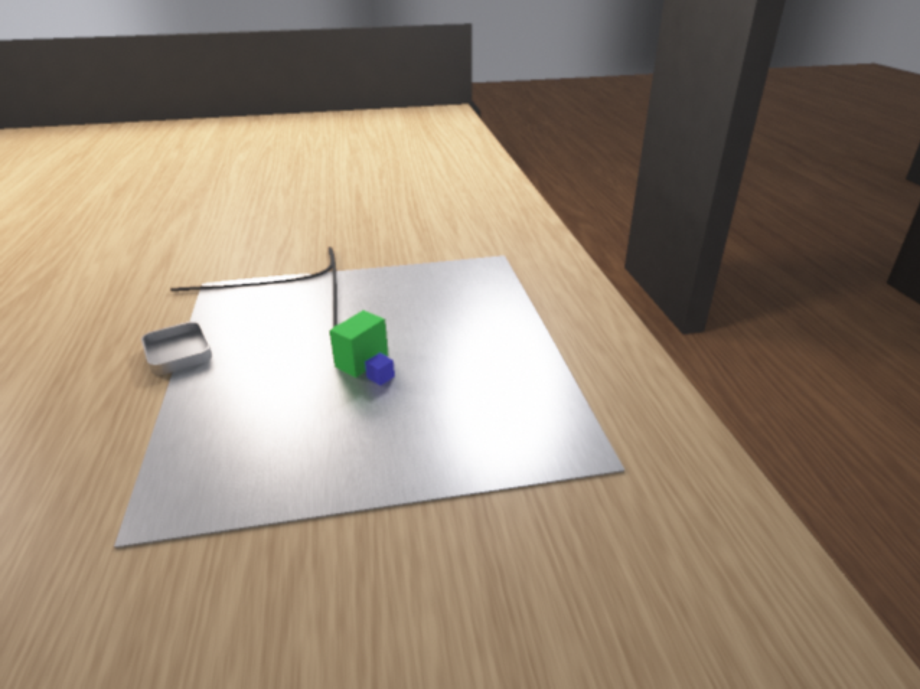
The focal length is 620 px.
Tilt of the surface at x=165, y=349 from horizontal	0 degrees
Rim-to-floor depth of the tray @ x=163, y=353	1.2 centimeters
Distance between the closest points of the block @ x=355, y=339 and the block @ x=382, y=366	0.8 centimeters
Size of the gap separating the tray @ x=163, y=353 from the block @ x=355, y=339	13.7 centimeters
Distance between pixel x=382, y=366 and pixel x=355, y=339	3.8 centimeters
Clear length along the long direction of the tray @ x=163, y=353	6.8 centimeters
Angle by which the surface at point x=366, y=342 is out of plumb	0 degrees
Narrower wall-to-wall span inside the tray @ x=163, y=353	5.9 centimeters
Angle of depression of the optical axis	34 degrees
